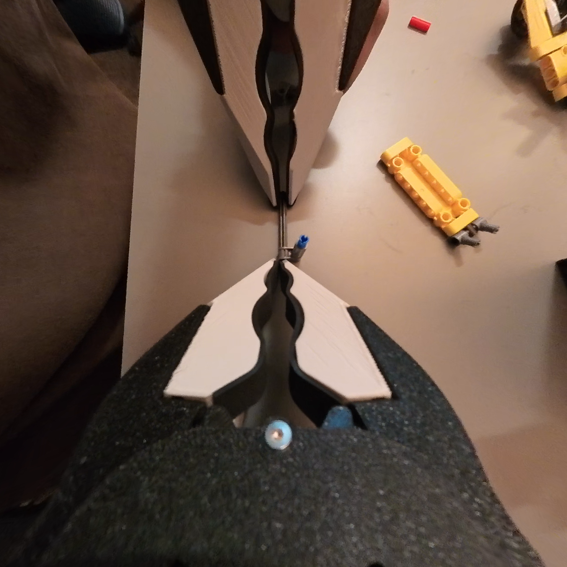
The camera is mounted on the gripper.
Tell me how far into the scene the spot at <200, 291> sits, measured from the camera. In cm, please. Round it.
Looks like 15 centimetres.
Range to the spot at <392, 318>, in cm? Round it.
Roughly 15 centimetres.
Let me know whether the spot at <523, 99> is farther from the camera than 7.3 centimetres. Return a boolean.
true
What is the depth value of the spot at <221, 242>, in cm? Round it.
About 16 centimetres.
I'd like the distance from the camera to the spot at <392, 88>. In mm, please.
Looks like 180 millimetres.
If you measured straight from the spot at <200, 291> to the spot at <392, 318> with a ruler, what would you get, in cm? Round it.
Looks like 12 centimetres.
